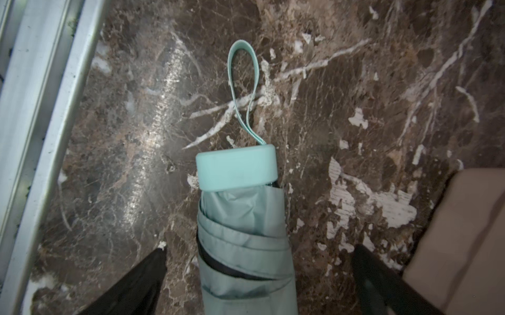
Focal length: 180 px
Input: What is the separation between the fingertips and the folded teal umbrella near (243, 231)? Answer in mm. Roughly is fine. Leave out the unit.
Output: 20
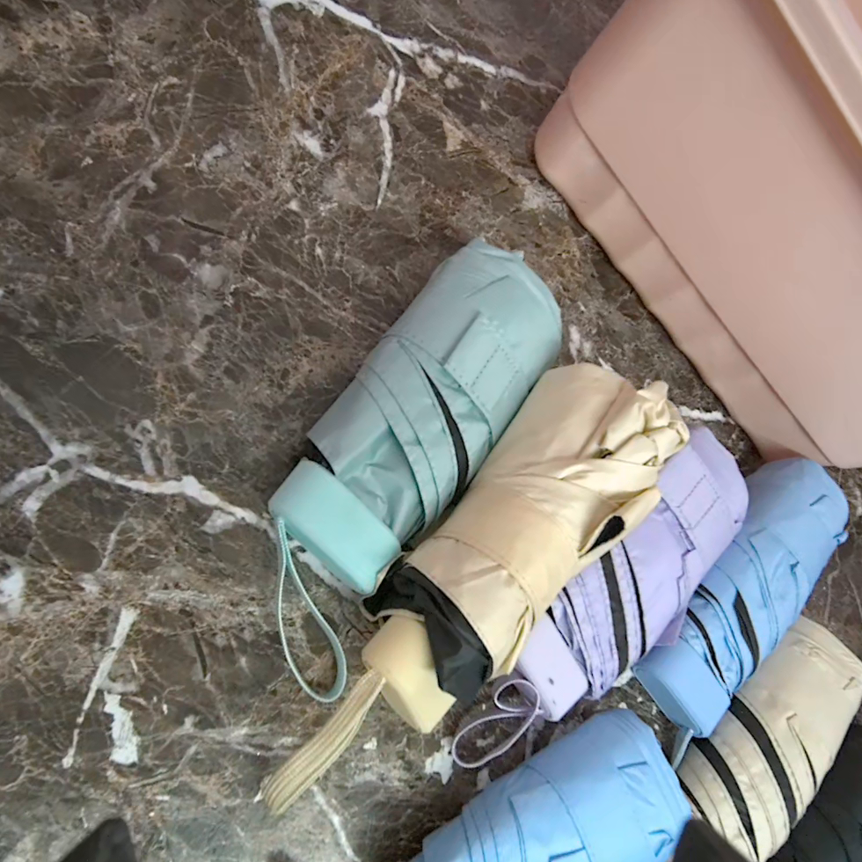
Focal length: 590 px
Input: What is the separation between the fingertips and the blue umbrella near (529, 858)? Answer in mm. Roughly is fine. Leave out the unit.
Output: 175
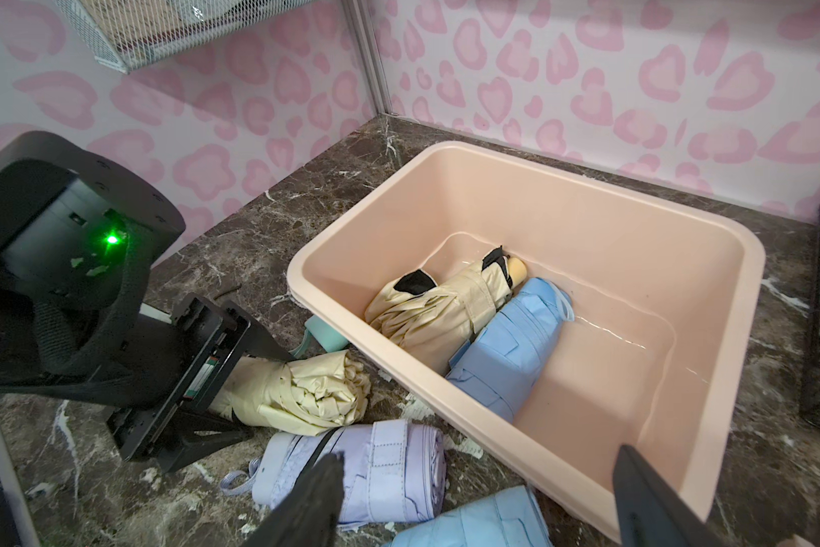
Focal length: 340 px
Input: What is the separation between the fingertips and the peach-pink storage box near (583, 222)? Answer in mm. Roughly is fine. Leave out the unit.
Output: 262
